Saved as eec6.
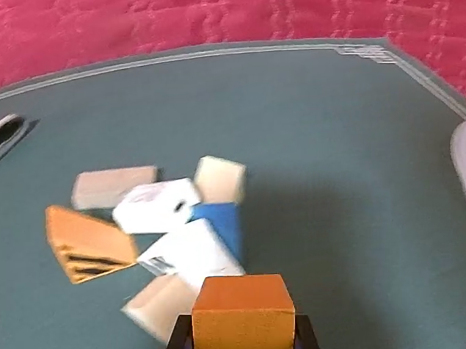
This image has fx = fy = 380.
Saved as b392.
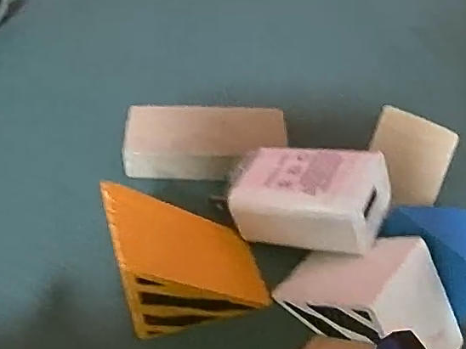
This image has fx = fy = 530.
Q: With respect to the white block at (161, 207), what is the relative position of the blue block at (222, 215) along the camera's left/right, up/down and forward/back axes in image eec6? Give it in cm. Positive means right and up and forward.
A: [4, 0, 0]
